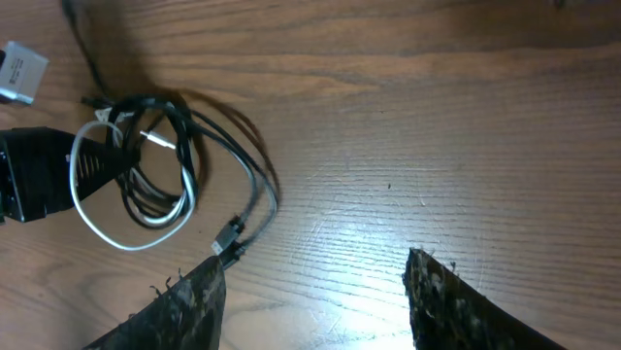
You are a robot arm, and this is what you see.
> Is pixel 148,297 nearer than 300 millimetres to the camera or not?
No
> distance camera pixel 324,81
236 millimetres
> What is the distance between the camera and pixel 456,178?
212 millimetres
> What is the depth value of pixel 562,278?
198 millimetres
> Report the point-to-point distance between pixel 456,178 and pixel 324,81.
116 millimetres
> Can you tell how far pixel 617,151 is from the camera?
178 millimetres
